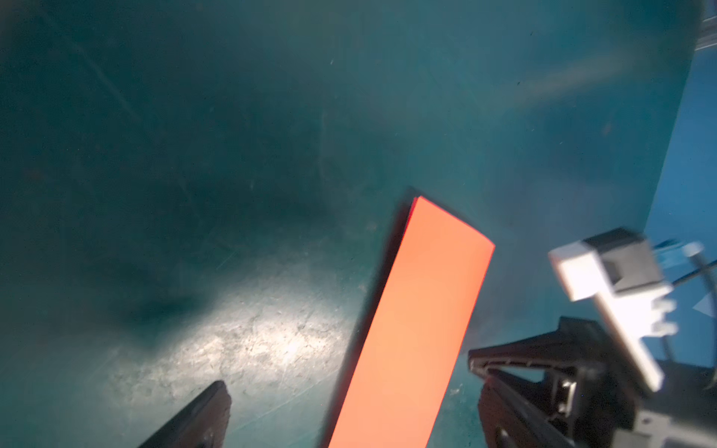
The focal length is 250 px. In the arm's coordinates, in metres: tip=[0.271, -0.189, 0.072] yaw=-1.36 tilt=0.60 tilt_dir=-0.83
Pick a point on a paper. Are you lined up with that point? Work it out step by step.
Paper: at (419, 329)
Where the gripper would land if it went straight down: (296, 311)
Error right in the image: about 0.097 m
Error up in the image: about -0.036 m
Image right, in the arm's axes = (cos(yaw), sin(yaw)) = (cos(-1.36), sin(-1.36)) = (0.209, -0.978)
Image up, in the arm's axes = (-sin(yaw), cos(yaw)) = (0.978, 0.209)
Move = error right * image right + error up * image up = 0.097 * (0.209, -0.978) + (-0.036) * (0.978, 0.209) = (-0.015, -0.102) m
Goal = tip + move = (0.271, -0.189) + (-0.015, -0.102) = (0.256, -0.291) m
Distance to move = sqrt((-0.015)^2 + (-0.102)^2) = 0.103 m
Lined up (within 0.02 m)? 0.103 >= 0.02, so no
